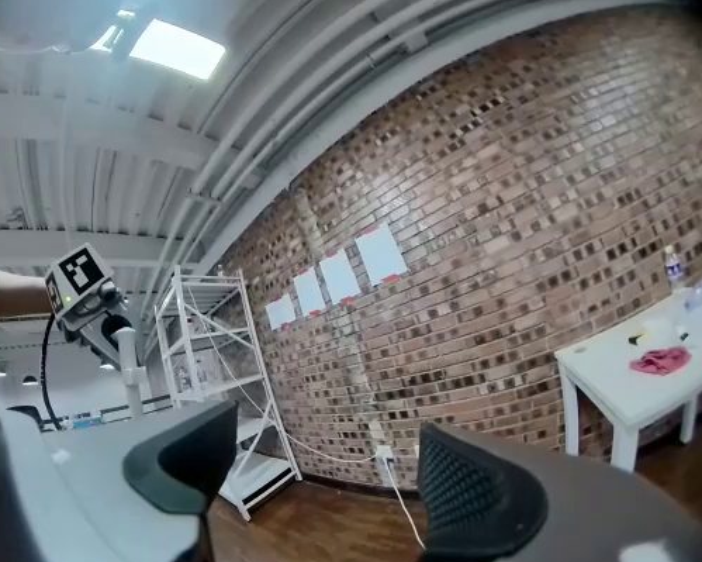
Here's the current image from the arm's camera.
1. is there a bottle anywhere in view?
Yes, on the right.
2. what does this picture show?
A wide-angle wrist view of a room with a brick wall, a white shelf rack, a white table and dark gripper fingers at the bottom.
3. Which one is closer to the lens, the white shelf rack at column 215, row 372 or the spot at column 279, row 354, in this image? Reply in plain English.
Out of the white shelf rack at column 215, row 372 and the spot at column 279, row 354, closest to the camera is the spot at column 279, row 354.
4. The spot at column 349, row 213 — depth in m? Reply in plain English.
The z-distance from the camera to the spot at column 349, row 213 is 1.29 m.
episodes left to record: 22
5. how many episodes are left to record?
22 episodes
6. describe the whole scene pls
The camera looks across a room with a brown brick wall that has four white sheets taped to it. A white metal rack stands on the left, and a white table with a pink cloth and a bottle is on the right. Two dark gripper fingers are in the foreground, and a device with a black and white marker is at the left edge.
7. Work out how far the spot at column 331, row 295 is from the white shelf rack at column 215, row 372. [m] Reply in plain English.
The 3D distance between the spot at column 331, row 295 and the white shelf rack at column 215, row 372 comes to 1.97 m.
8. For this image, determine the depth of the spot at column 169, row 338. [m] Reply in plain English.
The spot at column 169, row 338 sits 3.35 m from the camera.
